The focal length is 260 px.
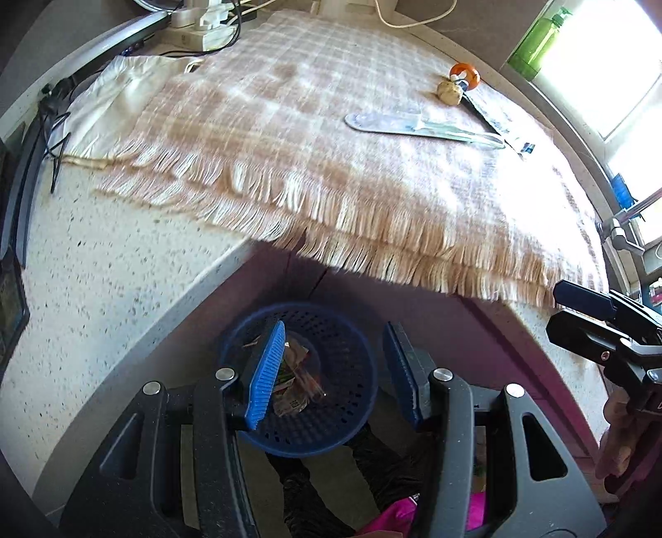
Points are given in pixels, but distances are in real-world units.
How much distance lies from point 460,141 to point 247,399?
287mm

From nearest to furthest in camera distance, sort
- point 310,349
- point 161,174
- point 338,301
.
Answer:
point 161,174, point 338,301, point 310,349

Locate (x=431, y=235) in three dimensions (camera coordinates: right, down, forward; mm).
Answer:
(71, -19, 173)

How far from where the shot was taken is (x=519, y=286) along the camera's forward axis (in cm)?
18.0

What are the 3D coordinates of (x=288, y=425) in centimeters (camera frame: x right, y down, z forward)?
(-8.4, 31.4, 41.1)

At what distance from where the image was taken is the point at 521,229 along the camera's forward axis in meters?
0.18

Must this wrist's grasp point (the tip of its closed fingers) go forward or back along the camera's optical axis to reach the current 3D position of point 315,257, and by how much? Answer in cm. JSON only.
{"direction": "forward", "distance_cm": 3.2}

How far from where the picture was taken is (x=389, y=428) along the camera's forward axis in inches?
32.82

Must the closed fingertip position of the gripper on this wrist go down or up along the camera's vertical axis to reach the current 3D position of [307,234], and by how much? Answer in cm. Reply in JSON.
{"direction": "up", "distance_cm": 5.3}

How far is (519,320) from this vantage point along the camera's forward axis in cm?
17.4

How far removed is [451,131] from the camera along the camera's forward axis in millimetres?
227

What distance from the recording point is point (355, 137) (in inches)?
7.28

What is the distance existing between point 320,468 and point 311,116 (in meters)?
1.02

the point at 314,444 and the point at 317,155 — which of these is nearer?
the point at 317,155

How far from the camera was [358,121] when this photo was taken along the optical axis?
0.19 m

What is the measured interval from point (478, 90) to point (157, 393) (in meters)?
0.58

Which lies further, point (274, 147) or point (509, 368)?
point (509, 368)

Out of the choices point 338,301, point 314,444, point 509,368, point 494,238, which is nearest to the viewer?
point 494,238

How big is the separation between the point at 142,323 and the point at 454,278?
212 millimetres

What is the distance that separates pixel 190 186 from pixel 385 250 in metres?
0.14

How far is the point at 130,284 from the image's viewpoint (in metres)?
0.11

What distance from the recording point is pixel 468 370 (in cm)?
32.8

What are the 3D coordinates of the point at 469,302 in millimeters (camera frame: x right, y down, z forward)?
(145, 43, 240)

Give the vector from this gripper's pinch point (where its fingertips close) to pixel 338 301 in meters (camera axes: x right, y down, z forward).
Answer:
(0.013, 0.042, 0.359)

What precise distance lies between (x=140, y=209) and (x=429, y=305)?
312 millimetres

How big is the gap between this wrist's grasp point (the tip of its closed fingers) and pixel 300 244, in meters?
0.06

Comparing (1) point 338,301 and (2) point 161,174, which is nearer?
(2) point 161,174
